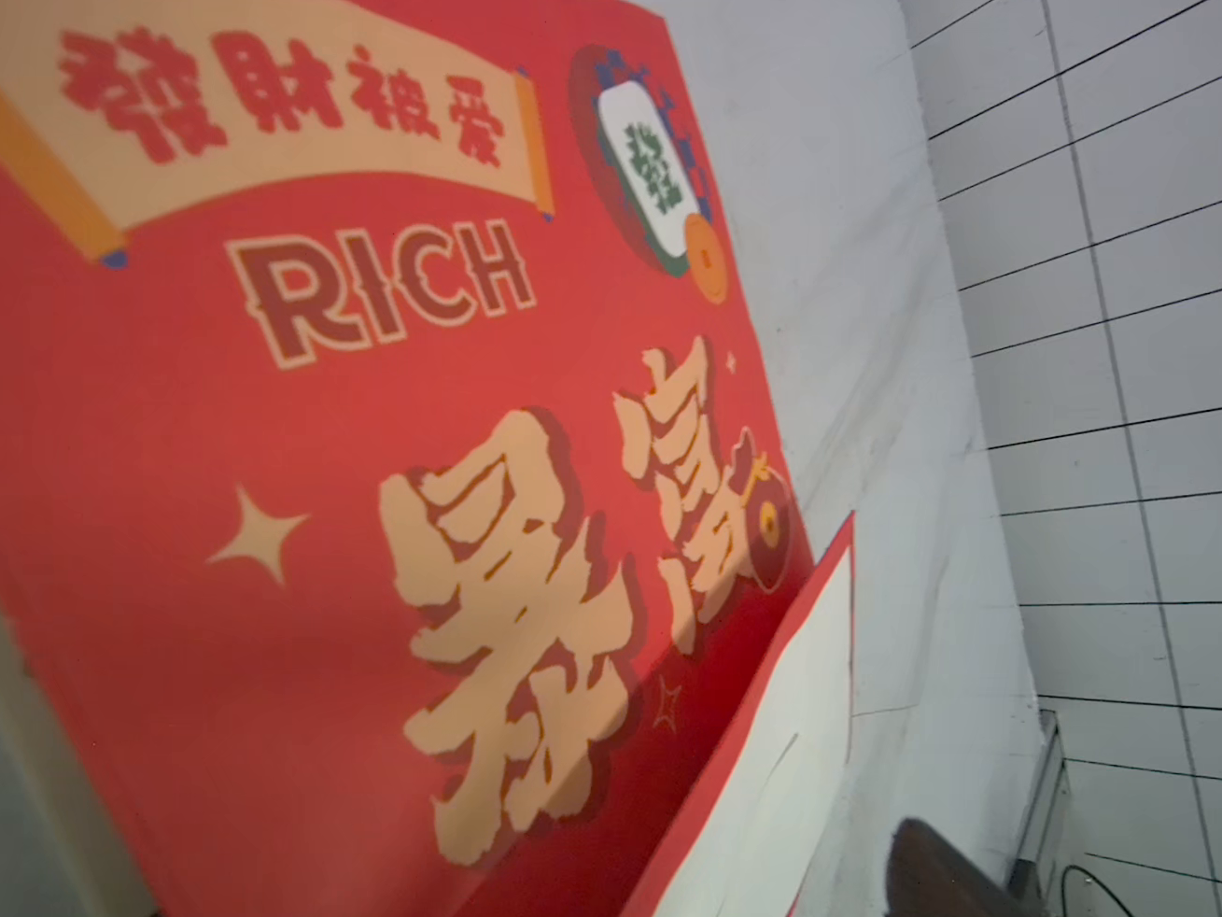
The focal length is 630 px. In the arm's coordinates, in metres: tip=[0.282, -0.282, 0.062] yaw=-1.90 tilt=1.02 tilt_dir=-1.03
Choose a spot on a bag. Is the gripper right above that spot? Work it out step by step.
Bag: pixel (216, 413)
Where the gripper would land: (479, 822)
Gap right in the picture ≈ -0.050 m
Gap up in the picture ≈ 0.056 m
Picture right, in the arm's axes = (cos(yaw), sin(yaw)) = (cos(-1.90), sin(-1.90)) = (-0.323, -0.946)
Picture up, in the arm's axes = (-sin(yaw), cos(yaw)) = (0.946, -0.323)
Move = gap right * picture right + gap up * picture up = -0.050 * (-0.323, -0.946) + 0.056 * (0.946, -0.323) = (0.069, 0.029) m
New position = tip + move = (0.282, -0.282) + (0.069, 0.029) = (0.351, -0.253) m
Distance to move = sqrt(0.069^2 + 0.029^2) = 0.075 m
Lined up (within 0.02 m)? 0.075 >= 0.02, so no
